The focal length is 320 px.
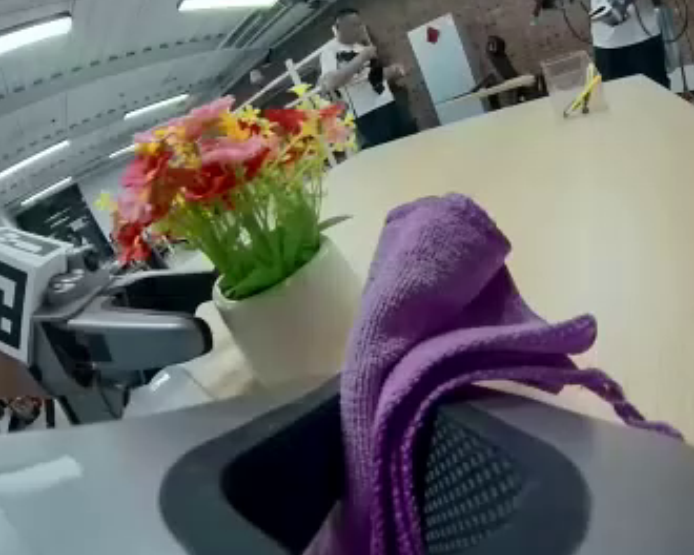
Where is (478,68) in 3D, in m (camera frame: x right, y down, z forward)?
(1.454, -2.307, 2.861)

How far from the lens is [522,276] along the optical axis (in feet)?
0.740

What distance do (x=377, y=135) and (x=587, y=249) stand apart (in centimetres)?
228.3

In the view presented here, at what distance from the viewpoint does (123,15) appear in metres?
2.284

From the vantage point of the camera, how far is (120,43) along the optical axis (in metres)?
2.782

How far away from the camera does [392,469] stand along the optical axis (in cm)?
8.7

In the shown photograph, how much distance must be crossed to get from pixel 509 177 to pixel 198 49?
17.502ft

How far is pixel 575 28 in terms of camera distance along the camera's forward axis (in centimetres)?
215.9

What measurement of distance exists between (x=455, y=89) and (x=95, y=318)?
3606 millimetres

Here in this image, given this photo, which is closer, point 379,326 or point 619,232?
point 379,326

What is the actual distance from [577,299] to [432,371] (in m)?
0.161

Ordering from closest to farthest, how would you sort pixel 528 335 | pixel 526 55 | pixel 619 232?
pixel 528 335 < pixel 619 232 < pixel 526 55

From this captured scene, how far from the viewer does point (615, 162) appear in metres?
0.278

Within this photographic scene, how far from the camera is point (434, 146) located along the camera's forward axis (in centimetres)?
74.7

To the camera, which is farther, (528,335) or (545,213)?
(545,213)

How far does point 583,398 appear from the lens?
0.429 ft

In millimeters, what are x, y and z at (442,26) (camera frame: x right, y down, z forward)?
(953, -2552, 2524)
